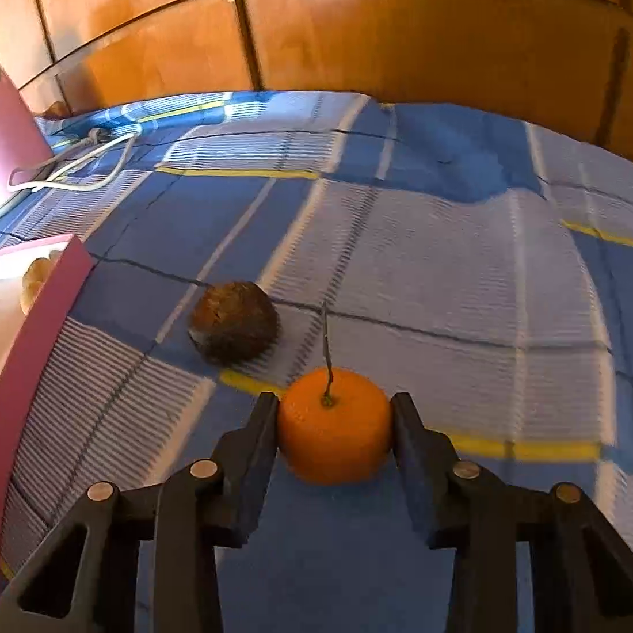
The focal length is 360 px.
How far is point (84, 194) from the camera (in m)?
0.285
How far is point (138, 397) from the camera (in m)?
0.145
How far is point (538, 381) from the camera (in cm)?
13.1
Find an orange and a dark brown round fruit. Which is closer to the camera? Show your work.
Orange: pixel (335, 431), depth ≈ 9.7 cm
Dark brown round fruit: pixel (233, 321), depth ≈ 14.6 cm
Comparison: 9.7 < 14.6
Closer: orange
